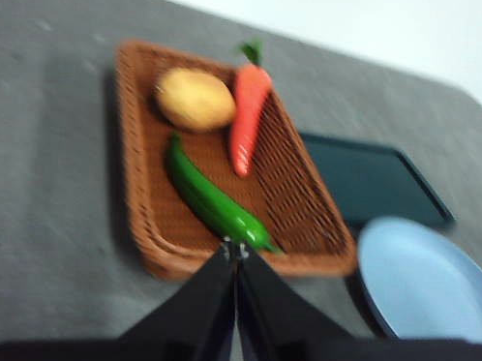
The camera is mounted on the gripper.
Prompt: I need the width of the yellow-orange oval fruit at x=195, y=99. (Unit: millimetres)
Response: 84

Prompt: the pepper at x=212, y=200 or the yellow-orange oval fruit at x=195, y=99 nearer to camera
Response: pepper

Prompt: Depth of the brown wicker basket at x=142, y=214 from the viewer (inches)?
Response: 12.1

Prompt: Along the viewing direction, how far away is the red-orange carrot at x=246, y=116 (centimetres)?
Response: 47.5

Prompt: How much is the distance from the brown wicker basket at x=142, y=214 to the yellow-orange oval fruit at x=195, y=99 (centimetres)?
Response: 17.0

